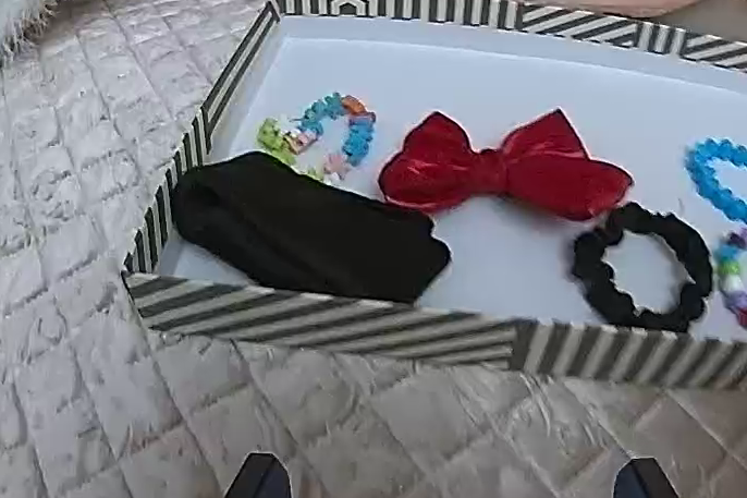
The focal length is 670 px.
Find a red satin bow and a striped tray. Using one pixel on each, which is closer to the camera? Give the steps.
Red satin bow: pixel (539, 167), depth ≈ 29.0 cm
Striped tray: pixel (641, 88), depth ≈ 37.8 cm
Comparison: 29.0 < 37.8
Closer: red satin bow
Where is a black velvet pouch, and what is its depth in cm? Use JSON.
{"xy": [291, 231], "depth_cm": 25.3}
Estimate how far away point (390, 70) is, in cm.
36.9
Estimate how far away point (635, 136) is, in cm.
34.7
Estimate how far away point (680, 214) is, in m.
0.313
